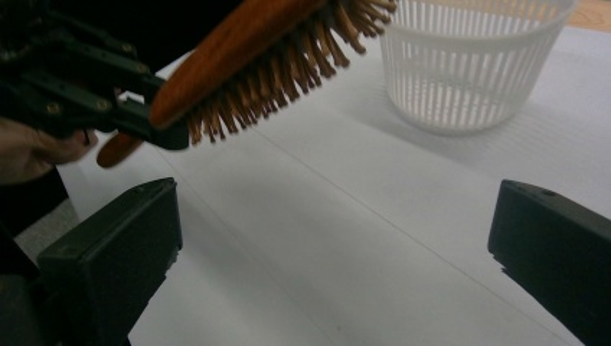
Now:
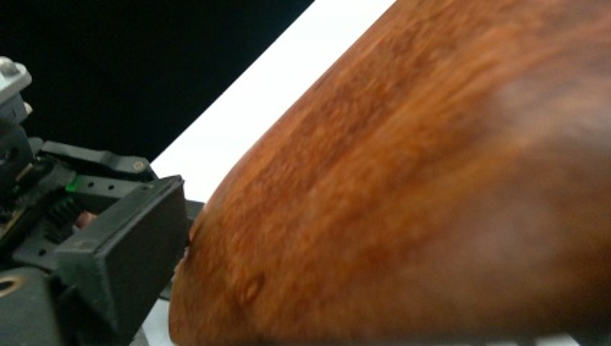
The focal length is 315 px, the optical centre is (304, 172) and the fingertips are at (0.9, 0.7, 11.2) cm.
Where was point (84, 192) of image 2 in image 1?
[80, 52]
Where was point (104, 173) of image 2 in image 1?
[98, 45]
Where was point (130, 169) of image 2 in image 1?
[119, 48]
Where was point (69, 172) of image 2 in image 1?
[70, 35]
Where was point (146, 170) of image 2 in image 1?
[131, 53]
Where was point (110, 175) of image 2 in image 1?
[102, 47]
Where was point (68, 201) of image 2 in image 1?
[65, 56]
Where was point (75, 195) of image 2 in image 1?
[72, 53]
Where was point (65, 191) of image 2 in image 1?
[65, 47]
